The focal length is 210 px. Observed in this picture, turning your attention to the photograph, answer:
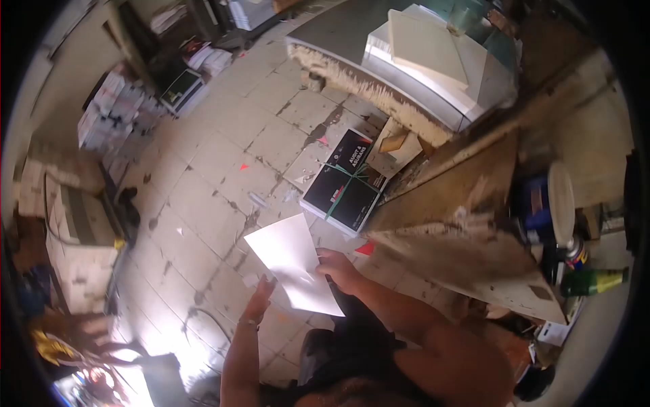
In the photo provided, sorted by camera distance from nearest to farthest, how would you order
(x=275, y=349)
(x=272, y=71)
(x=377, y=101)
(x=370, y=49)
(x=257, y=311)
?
1. (x=370, y=49)
2. (x=377, y=101)
3. (x=257, y=311)
4. (x=275, y=349)
5. (x=272, y=71)

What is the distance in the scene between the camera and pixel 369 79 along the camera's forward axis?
363 millimetres

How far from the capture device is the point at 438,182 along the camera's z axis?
44.7 cm

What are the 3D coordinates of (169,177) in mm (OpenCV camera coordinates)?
(-959, -170, 1084)

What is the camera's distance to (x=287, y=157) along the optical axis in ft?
3.767

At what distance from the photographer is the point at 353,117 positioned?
1.173 m

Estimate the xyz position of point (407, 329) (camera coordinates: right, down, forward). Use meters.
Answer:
(0.189, 0.270, 0.363)

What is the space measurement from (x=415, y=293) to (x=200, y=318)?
49.40 inches

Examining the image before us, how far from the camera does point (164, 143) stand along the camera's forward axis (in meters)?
1.074

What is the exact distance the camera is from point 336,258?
0.496 meters

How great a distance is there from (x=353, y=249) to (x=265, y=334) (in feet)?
2.175

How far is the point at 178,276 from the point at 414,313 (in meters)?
1.230

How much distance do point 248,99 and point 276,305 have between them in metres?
1.219

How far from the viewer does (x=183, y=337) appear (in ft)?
2.986

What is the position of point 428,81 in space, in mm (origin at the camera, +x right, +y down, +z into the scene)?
(214, -238, 318)

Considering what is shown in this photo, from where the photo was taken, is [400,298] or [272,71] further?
[272,71]

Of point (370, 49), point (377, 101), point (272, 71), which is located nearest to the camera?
point (370, 49)

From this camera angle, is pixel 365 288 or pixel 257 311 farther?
pixel 257 311

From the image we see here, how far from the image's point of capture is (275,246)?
540mm

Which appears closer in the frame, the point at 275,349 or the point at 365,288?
the point at 365,288

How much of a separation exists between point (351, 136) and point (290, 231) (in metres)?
0.697

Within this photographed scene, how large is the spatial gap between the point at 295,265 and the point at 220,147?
94.0 cm

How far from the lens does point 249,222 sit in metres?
1.090
